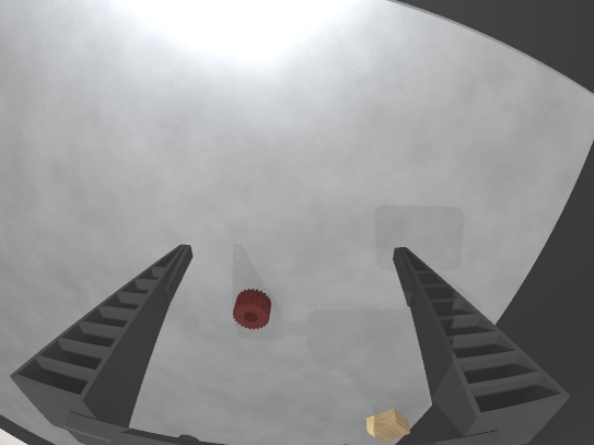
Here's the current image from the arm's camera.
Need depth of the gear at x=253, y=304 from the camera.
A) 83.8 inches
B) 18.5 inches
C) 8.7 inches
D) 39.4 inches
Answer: C
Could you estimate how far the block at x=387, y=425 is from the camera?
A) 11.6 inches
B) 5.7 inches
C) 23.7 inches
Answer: A
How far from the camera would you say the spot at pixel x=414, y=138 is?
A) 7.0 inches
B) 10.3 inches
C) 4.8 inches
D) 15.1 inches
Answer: A
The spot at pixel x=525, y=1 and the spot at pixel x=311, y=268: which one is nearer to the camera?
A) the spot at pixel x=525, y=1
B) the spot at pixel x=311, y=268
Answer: B
